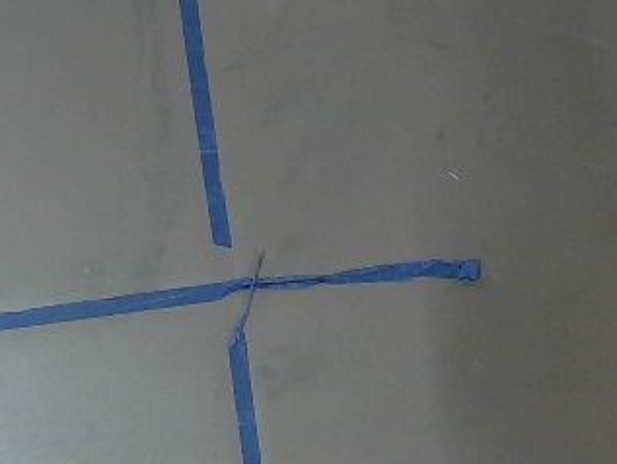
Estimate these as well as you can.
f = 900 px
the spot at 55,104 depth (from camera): 49.0 centimeters
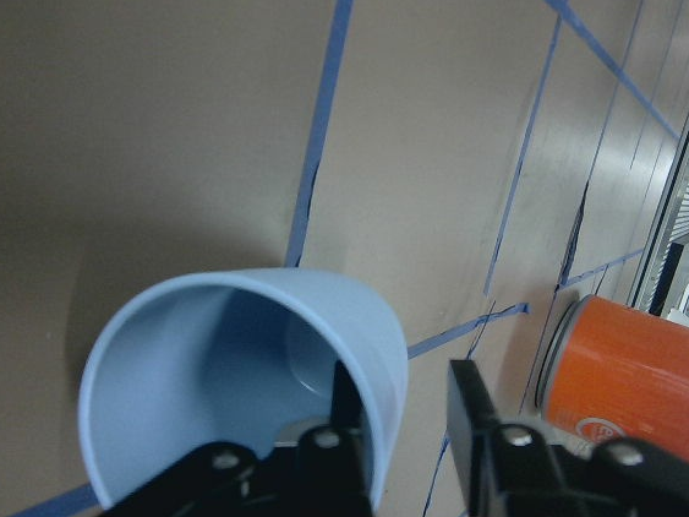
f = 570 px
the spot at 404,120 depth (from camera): 27.3 centimeters
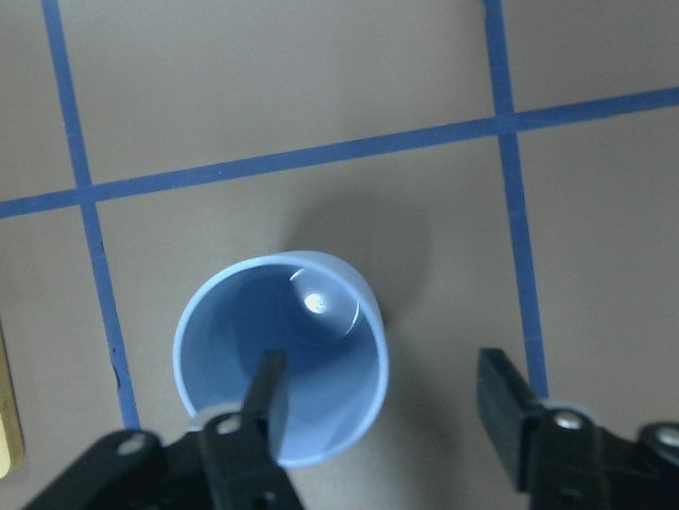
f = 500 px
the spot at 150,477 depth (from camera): 9.8 centimeters
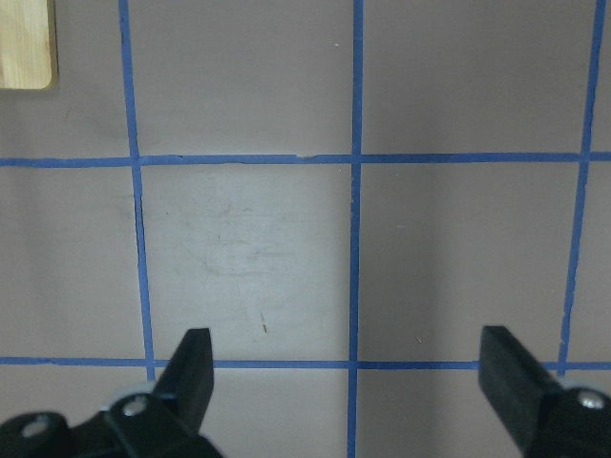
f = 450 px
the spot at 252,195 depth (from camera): 48.2 centimeters
